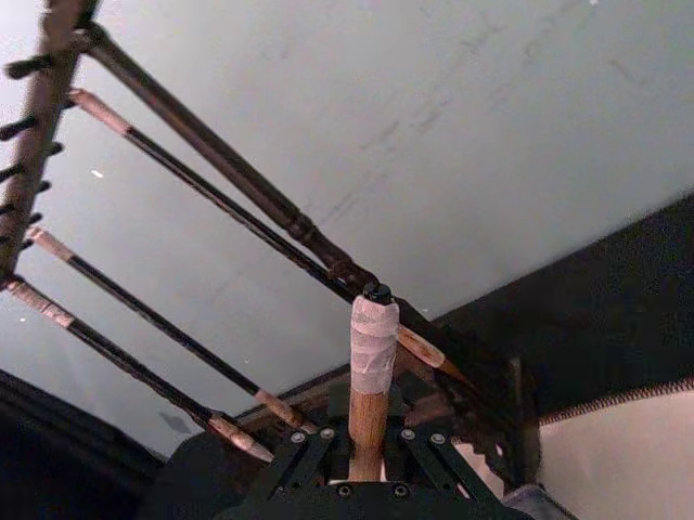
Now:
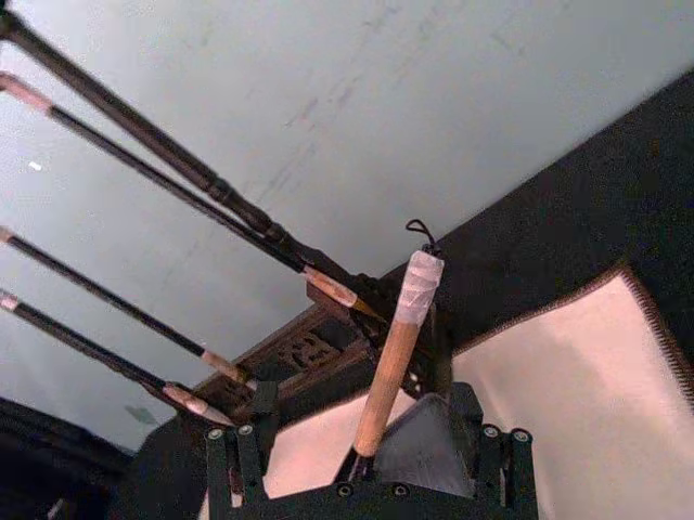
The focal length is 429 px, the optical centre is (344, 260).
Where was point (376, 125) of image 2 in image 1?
[461, 153]
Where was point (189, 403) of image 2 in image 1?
[234, 437]
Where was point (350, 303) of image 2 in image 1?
[437, 364]
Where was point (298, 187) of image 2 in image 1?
[365, 214]
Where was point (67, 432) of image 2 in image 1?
[103, 432]
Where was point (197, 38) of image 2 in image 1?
[275, 52]
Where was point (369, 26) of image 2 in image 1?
[466, 46]
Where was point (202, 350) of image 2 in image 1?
[256, 389]
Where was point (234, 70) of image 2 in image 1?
[311, 88]
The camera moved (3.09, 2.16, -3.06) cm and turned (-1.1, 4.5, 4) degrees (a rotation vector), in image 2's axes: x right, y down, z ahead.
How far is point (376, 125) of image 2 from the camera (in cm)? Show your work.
In image 1: (461, 153)
Lens distortion: small
With the camera's turn undone = (461, 153) rotated by (1.1, -4.5, -4) degrees = (418, 139)
Parallax in x = 418 − 376 = 42 px
Pixels from centre = 418 − 344 = 74 px
Depth = (focal length × move right − pixels from centre × move ahead) ÷ parallax = (429 × 3.09 − 74 × (-3.06)) ÷ 42 = (1325.61 − (-226.44)) ÷ 42 = 1552.05 ÷ 42 = 37.0 cm
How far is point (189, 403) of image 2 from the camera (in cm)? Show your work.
In image 1: (234, 437)
Lens distortion: small
With the camera's turn undone = (234, 437) rotated by (1.1, -4.5, -4) degrees = (211, 440)
Parallax in y = 440 − 403 = 37 px
Pixels from centre = 440 − 260 = 180 px
Depth = (focal length × move down − pixels from centre × move ahead) ÷ parallax = (429 × 2.16 − 180 × (-3.06)) ÷ 37 = (926.64 − (-550.8)) ÷ 37 = 1477.44 ÷ 37 = 39.9 cm
